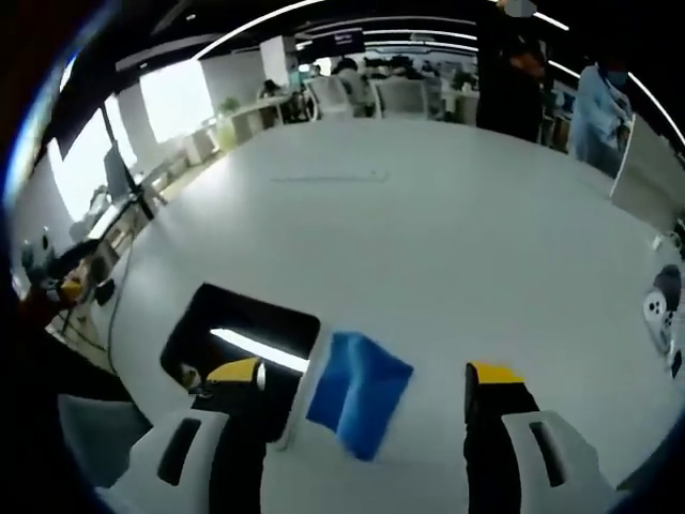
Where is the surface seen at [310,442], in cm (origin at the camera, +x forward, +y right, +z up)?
(16.4, -4.2, -17.4)

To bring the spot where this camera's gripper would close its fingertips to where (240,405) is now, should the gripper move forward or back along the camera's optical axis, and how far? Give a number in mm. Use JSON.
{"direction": "back", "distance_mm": 67}

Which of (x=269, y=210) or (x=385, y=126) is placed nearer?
(x=269, y=210)

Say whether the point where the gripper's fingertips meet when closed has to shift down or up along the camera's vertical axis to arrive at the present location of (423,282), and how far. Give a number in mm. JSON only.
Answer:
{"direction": "up", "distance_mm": 30}

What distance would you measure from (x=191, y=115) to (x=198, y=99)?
44.6 cm

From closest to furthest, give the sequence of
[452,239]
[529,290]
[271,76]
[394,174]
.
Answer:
[529,290] → [452,239] → [394,174] → [271,76]

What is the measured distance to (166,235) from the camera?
449mm

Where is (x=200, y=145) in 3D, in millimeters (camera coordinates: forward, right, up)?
(3301, -3089, 2354)

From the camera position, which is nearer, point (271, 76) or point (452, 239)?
point (452, 239)

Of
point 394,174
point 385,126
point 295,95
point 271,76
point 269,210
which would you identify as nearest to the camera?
point 269,210

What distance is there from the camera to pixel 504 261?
28.1 cm

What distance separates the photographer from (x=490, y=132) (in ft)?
2.333

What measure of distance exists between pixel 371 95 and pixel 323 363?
91.14 inches

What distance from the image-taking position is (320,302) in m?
0.274

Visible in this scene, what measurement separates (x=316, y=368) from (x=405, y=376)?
0.091m

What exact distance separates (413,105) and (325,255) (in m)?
1.778

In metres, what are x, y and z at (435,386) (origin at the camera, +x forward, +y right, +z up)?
(0.192, 0.080, -0.123)

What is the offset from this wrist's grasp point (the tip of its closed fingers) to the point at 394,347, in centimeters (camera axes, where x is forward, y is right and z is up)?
(9.8, 3.1, -3.5)

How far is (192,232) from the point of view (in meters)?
0.429

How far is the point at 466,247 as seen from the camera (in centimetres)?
30.7

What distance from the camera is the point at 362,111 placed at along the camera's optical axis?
1794 mm

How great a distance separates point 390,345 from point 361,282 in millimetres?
92

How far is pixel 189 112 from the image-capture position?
3047mm

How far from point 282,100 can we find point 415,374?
445.5 cm

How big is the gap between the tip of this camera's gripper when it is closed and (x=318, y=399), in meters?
0.114

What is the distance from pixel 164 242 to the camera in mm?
428

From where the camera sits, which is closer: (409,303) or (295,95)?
(409,303)
